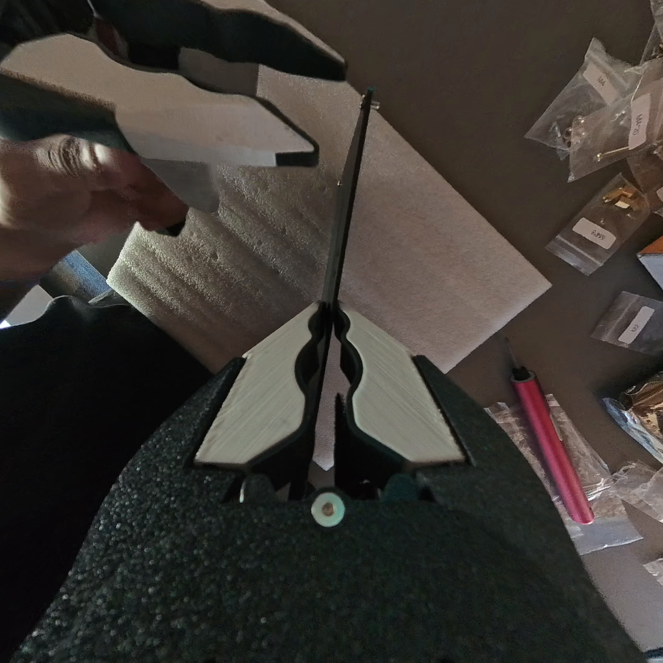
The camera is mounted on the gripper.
how far the thin black metal plate located at (349, 201) from the pink screwdriver located at (552, 448)
Roughly is fine.
approximately 28 centimeters
how far the spot at pixel (39, 290) from the spot at pixel (573, 75)
Roughly is fine.
approximately 220 centimeters
how far the white foam sheet located at (412, 251) from the spot at pixel (176, 26)
Roughly is fine.
approximately 19 centimeters
how far the spot at pixel (336, 615) from the spot at pixel (369, 420)
Roughly is fine.
approximately 4 centimeters
how far the spot at pixel (624, 539) from the spot at pixel (7, 393)
Roughly is fine.
approximately 56 centimeters
From the camera's point of view, is the white foam sheet located at (412, 251) or the thin black metal plate located at (349, 201) farther away?
the white foam sheet
Tell me the distance between the camera and the spot at pixel (369, 420). Roughly is fine.
approximately 7 centimeters
Which has the lower depth value, the spot at pixel (336, 615) or the pink screwdriver located at (552, 448)?
the spot at pixel (336, 615)
